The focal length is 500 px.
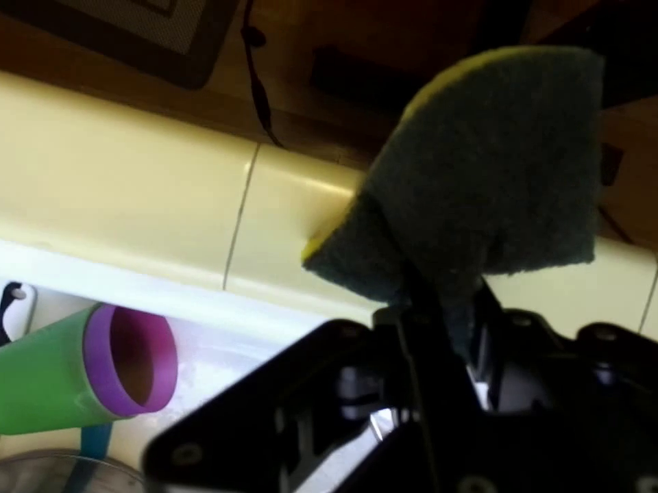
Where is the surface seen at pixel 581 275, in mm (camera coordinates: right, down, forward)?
(93, 11, 181)

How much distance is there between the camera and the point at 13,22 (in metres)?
1.050

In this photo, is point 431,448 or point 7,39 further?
point 7,39

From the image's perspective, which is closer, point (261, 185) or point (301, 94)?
point (261, 185)

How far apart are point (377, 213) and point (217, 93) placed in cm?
101.4

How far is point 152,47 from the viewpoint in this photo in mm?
1061

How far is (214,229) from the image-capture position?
0.576 ft

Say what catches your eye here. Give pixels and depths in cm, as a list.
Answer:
- green cup [36, 377]: 30.3 cm
- purple cup [161, 356]: 35.8 cm
- sponge [496, 157]: 12.3 cm

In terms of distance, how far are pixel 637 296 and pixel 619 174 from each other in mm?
1042

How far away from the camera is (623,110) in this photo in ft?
3.444

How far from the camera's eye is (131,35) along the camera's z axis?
3.470ft

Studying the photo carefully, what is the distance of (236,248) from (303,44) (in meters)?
0.974

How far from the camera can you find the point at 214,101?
3.518 ft

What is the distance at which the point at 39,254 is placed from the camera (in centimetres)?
19.4

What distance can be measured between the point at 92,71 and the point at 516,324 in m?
1.147

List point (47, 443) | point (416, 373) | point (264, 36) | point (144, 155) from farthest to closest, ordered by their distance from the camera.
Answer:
point (264, 36) → point (47, 443) → point (144, 155) → point (416, 373)

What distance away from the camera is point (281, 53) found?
1056 millimetres

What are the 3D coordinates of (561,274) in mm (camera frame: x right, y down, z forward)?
(85, 10, 180)
